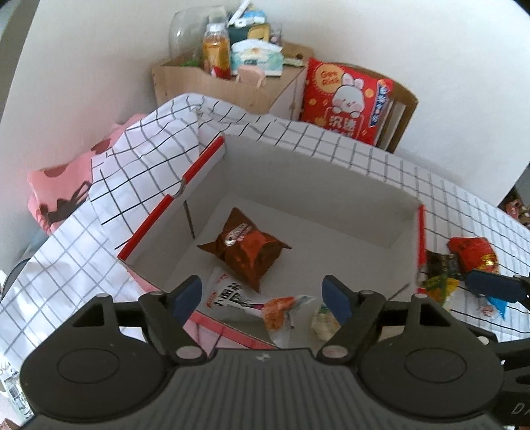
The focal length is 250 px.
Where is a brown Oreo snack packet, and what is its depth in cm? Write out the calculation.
Position in the image: (249, 251)
Opposite edges: (230, 267), (258, 229)
Size in the image = sqrt((258 - 230)^2 + (267 - 229)^2) = 47 px
Actual size ≈ 5.5 cm
Depth = focal length * actual size / size in the image = 250 * 5.5 / 47 = 29.3 cm
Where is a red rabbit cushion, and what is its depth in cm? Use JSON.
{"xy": [344, 100], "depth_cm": 84.6}
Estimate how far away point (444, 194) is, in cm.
43.5
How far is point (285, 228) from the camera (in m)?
0.35
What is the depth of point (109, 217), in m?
0.33
